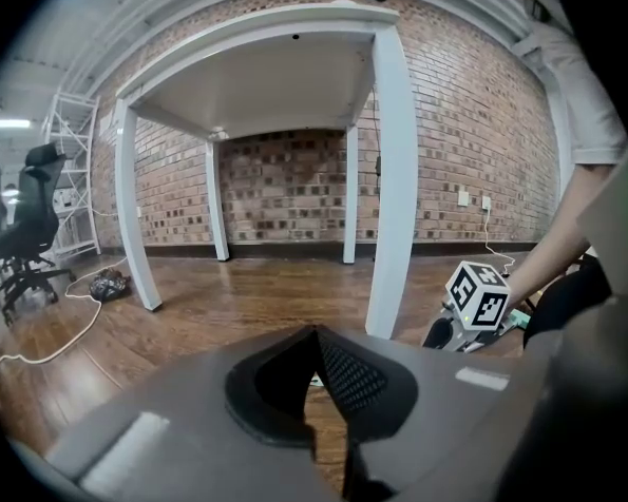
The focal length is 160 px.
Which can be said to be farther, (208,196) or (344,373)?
(208,196)

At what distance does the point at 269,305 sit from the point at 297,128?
2.605ft

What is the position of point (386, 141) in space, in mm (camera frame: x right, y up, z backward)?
(128, 191, -231)

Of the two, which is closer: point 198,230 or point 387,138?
point 387,138

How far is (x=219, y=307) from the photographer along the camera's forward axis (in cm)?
47.1

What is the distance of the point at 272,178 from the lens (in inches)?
31.26

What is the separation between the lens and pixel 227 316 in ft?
1.41

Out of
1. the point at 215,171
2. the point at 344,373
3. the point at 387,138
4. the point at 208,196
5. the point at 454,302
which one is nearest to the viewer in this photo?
the point at 344,373

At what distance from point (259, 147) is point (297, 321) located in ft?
2.82

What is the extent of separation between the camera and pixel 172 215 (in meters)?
0.86

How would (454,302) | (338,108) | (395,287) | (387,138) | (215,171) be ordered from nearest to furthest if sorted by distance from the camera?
(454,302), (387,138), (395,287), (338,108), (215,171)

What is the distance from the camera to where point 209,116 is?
0.49 m

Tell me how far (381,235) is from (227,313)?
48.5 centimetres

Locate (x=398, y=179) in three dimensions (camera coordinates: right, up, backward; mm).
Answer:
(144, 121, -239)

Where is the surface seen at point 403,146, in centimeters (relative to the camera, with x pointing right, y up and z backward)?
(15.3, 17.7, -21.9)

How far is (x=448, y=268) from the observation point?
705mm

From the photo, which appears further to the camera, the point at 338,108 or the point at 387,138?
the point at 338,108

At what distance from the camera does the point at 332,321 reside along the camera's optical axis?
0.42 meters

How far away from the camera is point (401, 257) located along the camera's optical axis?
0.913 ft

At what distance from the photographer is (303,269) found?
2.514 ft

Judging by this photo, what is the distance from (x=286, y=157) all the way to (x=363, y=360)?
0.90 m

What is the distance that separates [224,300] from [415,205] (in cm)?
62.2

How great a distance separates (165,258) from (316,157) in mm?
1248
